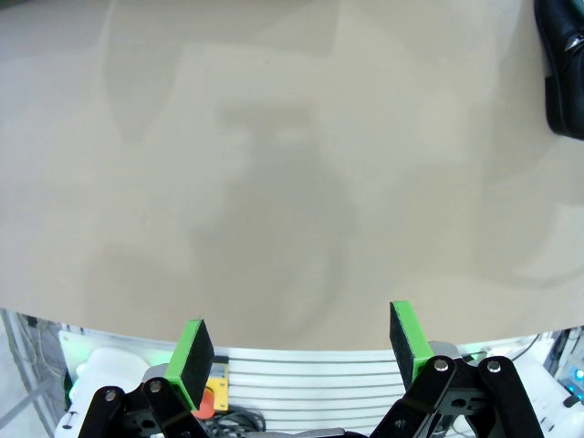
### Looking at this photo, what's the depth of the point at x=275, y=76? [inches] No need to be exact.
11 in

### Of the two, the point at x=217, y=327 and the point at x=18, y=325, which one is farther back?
the point at x=18, y=325

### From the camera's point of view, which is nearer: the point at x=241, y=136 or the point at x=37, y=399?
the point at x=241, y=136

